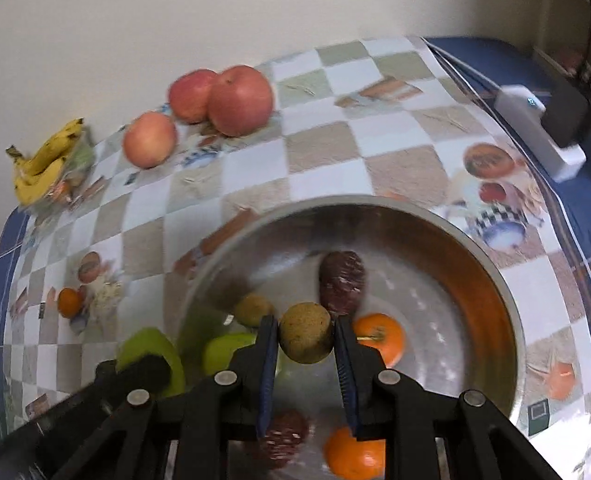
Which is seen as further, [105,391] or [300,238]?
[300,238]

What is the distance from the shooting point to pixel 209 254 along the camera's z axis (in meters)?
0.247

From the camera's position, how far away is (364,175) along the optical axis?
9.21 inches

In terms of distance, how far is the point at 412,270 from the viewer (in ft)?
0.637

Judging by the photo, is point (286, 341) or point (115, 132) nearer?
point (286, 341)

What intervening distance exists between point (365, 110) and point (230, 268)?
0.217 meters

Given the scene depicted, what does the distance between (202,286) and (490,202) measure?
23.9cm

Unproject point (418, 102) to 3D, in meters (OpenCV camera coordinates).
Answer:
(0.136, -0.155, 0.272)

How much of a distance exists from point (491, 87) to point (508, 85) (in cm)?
3.5

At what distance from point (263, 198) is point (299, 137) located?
0.262 ft

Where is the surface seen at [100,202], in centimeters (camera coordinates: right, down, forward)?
(-28.0, -5.7, 34.0)

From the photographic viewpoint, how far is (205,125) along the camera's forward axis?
35.0cm

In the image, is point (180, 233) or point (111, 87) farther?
point (111, 87)

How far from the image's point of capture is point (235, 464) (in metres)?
0.152

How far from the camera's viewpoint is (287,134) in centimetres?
28.8

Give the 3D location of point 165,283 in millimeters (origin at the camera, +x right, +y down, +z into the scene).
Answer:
(-124, 40, 249)

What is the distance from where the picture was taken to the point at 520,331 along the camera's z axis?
12.7cm

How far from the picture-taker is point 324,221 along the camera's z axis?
0.685ft

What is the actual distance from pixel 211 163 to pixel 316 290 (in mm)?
185

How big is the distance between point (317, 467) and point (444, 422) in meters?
0.140

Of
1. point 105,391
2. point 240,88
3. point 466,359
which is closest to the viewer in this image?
point 105,391

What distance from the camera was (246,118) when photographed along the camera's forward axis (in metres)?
0.280

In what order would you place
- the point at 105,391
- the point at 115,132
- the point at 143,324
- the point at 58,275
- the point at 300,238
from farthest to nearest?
the point at 115,132
the point at 58,275
the point at 143,324
the point at 300,238
the point at 105,391
